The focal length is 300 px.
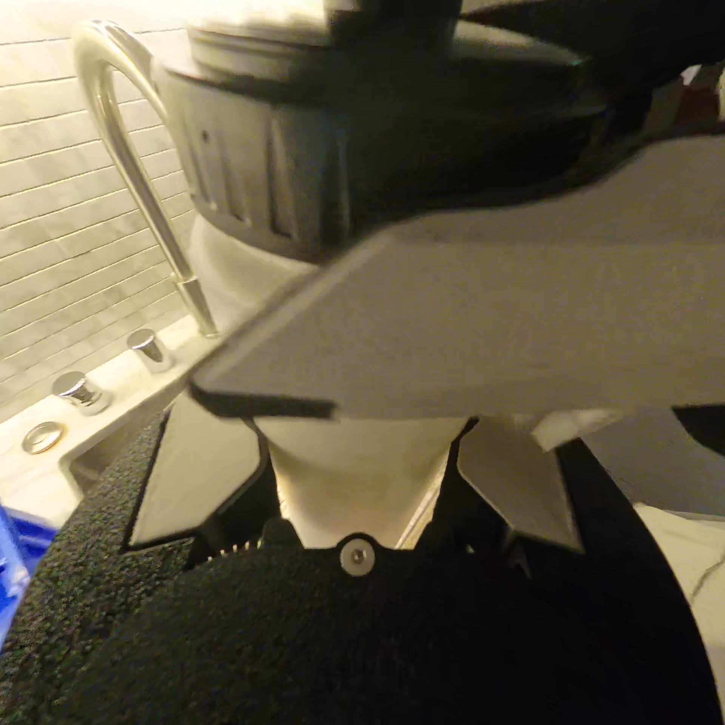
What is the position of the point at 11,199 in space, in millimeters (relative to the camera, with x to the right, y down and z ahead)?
(-399, -185, 346)

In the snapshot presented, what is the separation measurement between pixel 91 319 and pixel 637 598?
63.0 cm

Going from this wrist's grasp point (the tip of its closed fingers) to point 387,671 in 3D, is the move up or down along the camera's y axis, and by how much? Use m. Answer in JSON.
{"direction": "down", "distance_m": 0.055}

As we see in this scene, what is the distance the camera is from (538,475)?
0.231 feet

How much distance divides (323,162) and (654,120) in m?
0.056

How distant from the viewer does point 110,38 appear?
0.727 ft

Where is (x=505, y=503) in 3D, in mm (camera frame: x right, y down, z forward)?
(30, 30, 64)

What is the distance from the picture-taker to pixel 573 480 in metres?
0.069

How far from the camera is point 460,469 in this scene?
7.2 cm

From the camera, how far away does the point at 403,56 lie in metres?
0.027

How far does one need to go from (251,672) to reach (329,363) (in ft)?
0.141

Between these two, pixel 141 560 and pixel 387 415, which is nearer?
pixel 387 415

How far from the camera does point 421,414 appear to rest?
0.108ft

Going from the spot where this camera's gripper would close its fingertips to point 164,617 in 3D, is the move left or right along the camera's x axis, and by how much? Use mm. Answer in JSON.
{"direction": "left", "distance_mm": 29}

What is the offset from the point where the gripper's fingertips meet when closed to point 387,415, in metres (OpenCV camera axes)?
(0.003, 0.020, -0.118)

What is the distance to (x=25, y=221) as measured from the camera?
36.3 centimetres

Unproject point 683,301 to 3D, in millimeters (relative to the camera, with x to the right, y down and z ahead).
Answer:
(28, -5, 26)

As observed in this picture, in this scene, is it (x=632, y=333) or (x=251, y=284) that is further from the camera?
(x=251, y=284)

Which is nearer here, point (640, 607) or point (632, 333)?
point (632, 333)

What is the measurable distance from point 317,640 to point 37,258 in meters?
0.559

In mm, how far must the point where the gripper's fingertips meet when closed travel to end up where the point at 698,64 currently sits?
124

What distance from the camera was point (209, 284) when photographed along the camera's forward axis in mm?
55

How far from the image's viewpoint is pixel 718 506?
3.427 feet

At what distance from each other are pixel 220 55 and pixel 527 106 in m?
0.032

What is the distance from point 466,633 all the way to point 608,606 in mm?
26
